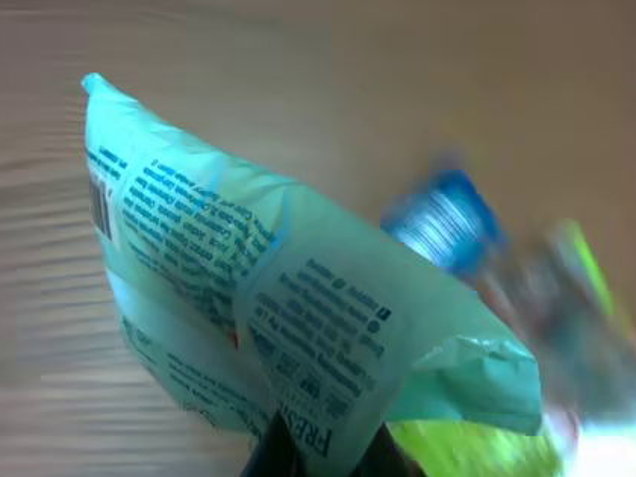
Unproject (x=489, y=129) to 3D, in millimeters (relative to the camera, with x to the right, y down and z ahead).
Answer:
(113, -71, 320)

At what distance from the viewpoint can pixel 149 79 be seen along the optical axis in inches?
11.33

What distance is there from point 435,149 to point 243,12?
14.5 cm

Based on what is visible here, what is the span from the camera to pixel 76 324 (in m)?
0.269

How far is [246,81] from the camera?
29.7cm

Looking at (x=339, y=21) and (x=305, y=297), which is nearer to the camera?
(x=305, y=297)

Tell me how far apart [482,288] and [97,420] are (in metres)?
0.238

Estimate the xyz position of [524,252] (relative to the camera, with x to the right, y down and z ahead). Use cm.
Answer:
(13.4, 0.9, 31.6)

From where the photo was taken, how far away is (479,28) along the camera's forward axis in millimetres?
326

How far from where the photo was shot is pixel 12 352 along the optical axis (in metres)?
0.263

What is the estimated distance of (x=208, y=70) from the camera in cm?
29.4

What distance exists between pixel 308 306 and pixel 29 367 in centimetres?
24.6

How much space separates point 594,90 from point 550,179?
0.243 feet

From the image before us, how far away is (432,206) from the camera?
26.3 centimetres

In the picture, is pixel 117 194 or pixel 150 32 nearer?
pixel 117 194

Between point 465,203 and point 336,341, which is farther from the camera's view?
point 465,203

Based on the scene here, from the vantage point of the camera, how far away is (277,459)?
2.71 inches
